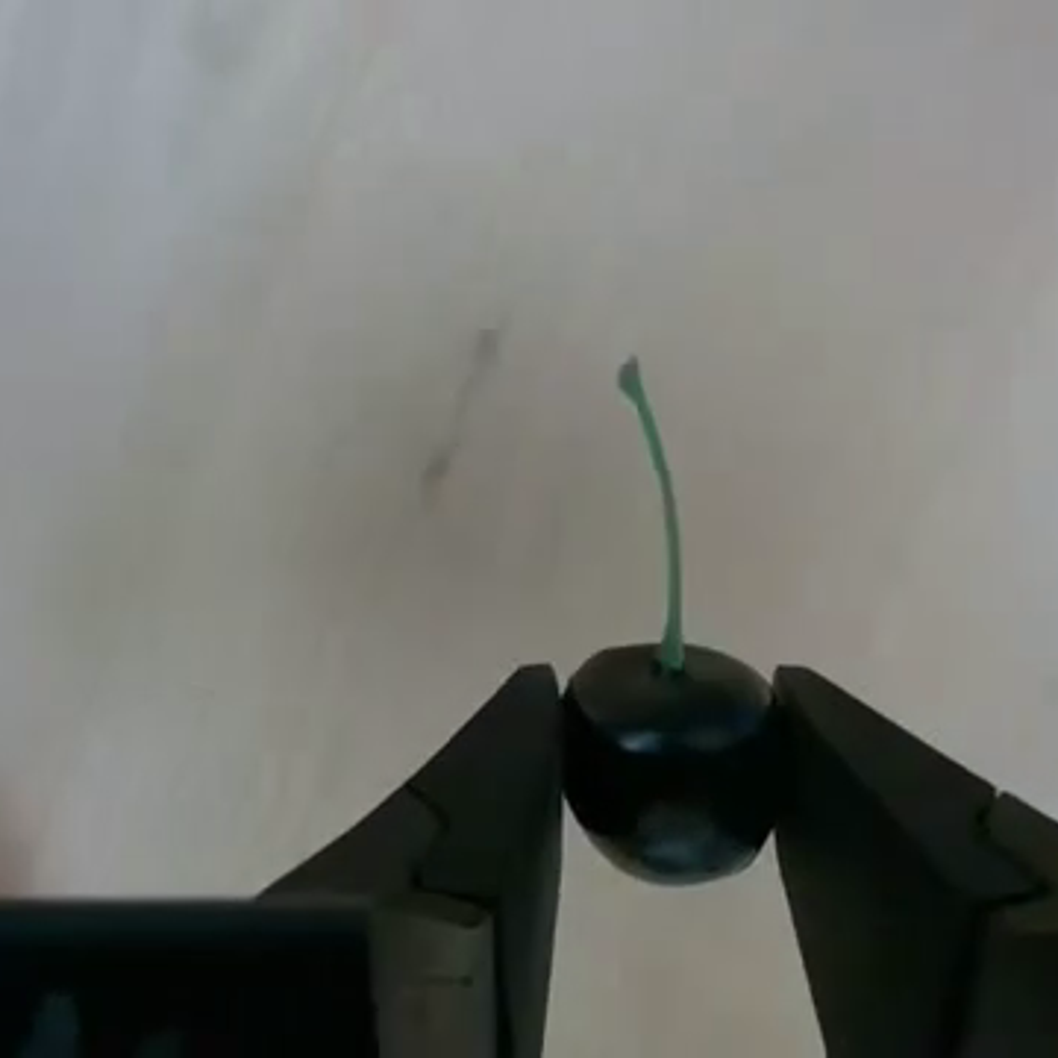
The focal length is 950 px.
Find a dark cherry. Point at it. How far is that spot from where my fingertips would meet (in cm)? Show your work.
Where the fingertips would meet: at (640, 704), depth ≈ 11.0 cm
Dark cherry: at (671, 739), depth ≈ 8.7 cm
Forward = object depth - fingertip depth = 8.7 - 11.0 = -2.3 cm
Right of the fingertips ≈ 0.1 cm
Down from the fingertips ≈ -0.1 cm
Total distance = √(forward² + right² + down²) = √((-2.3)² + 0.1² + (-0.1)²) = 2.3 cm
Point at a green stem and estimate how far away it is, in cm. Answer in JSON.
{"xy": [633, 368], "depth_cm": 12.3}
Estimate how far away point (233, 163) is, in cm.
11.0
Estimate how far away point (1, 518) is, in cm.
11.4
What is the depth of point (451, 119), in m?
0.113
